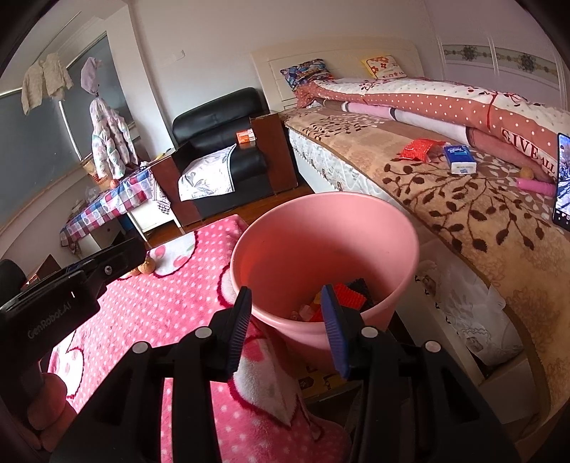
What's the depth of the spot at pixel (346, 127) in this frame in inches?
Roughly 28in.
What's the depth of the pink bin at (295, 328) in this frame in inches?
Roughly 7in.
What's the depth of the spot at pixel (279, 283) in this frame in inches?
Roughly 14in.
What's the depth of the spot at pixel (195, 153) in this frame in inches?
Roughly 63in.
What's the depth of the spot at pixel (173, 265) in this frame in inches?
Roughly 14in.
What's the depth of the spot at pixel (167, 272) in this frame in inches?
Roughly 13in.
